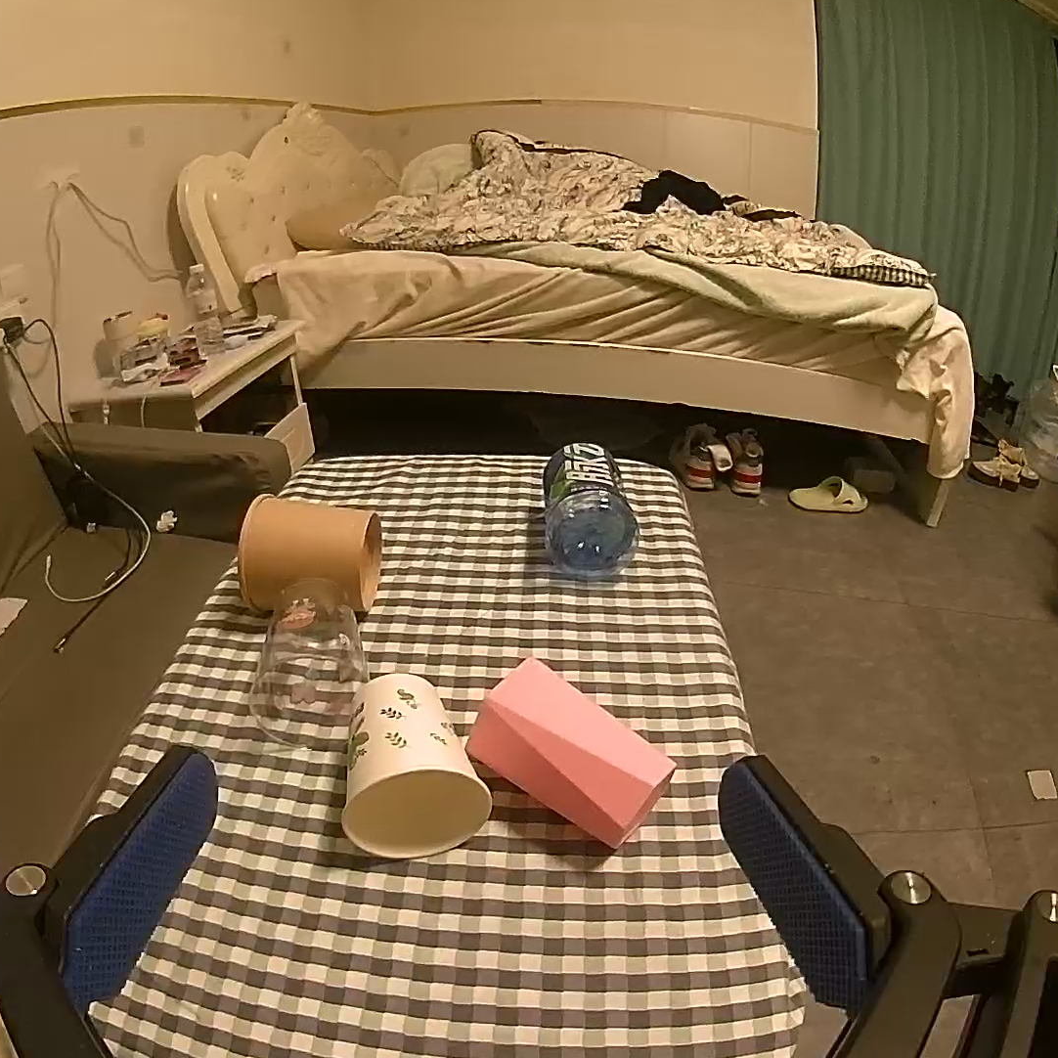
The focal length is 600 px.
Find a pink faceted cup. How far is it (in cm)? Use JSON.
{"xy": [575, 766], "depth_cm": 27.7}
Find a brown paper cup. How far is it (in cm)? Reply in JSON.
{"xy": [308, 551], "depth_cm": 39.8}
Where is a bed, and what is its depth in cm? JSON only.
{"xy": [619, 316], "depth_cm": 130.4}
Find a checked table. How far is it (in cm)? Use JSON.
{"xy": [433, 981], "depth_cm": 23.7}
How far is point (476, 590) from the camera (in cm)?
46.0
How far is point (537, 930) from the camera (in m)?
0.26
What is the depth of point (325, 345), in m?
1.46
